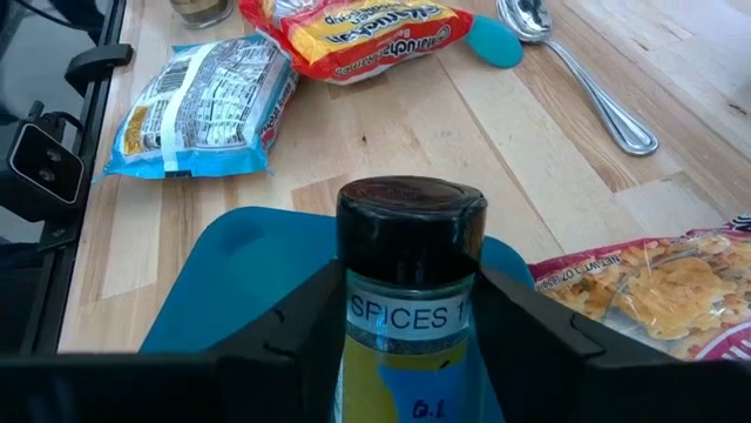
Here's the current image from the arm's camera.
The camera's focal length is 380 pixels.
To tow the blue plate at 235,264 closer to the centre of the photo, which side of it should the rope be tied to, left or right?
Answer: Right.
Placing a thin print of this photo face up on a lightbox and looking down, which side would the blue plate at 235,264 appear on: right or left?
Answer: Left.
